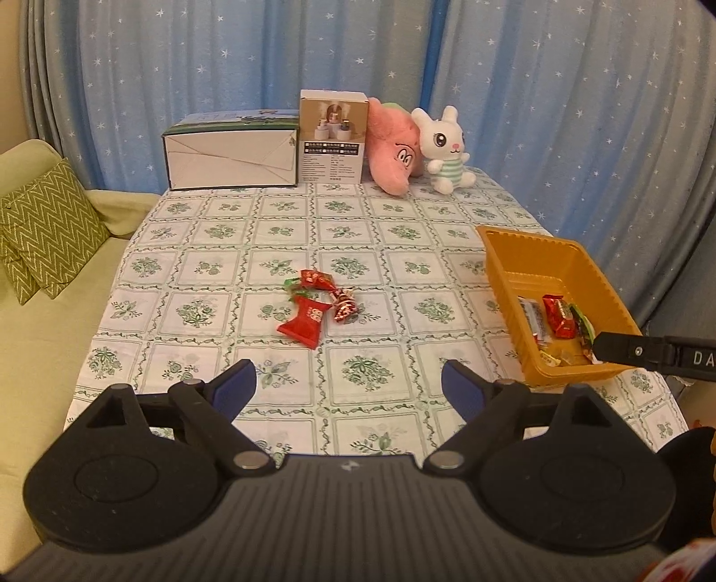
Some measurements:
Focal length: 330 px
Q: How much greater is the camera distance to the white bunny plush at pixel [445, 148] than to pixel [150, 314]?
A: 0.265 meters.
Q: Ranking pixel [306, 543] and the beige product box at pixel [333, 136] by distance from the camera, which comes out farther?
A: The beige product box at pixel [333, 136].
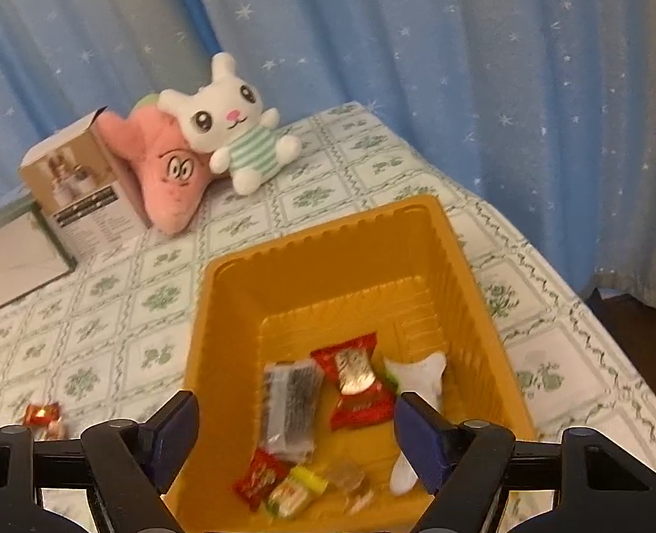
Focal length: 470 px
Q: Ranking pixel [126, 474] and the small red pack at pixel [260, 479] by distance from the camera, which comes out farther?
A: The small red pack at pixel [260, 479].
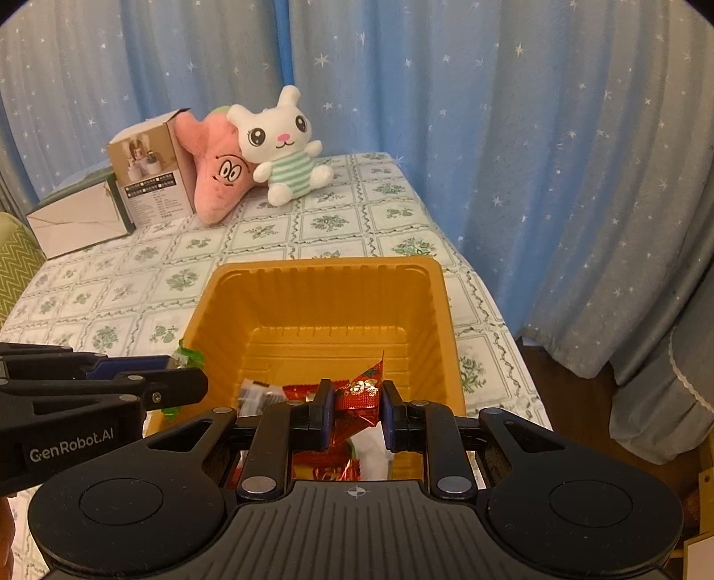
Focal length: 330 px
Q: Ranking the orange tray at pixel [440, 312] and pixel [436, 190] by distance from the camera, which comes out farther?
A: Pixel [436, 190].
